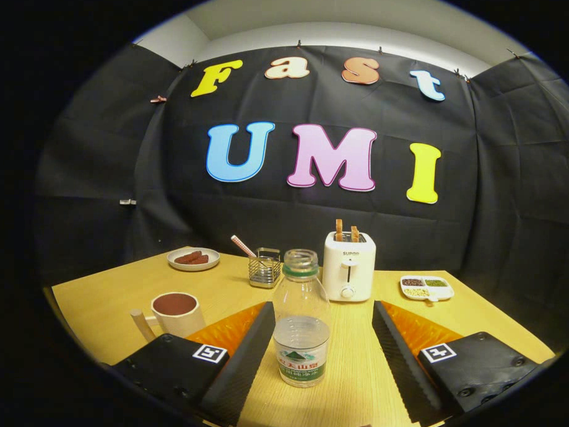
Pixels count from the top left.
1. Report the depth value at the white toaster near (348, 267). Round it.
42 centimetres.
2. I'd like to know how much farther the spot at (399, 246) is than the wooden table near (358, 370) from where the camera is. Round it.
52 centimetres.
3. Could you tell me how far apart the wooden table near (358, 370) and the white toaster near (348, 267) really are? Round it.
26 centimetres.
4. Based on this photo, what's the distance between the spot at (286, 200) and the spot at (376, 158)? Round it.
42 centimetres.
5. Say how far the spot at (399, 246) is from the spot at (270, 369). Round it.
72 centimetres.
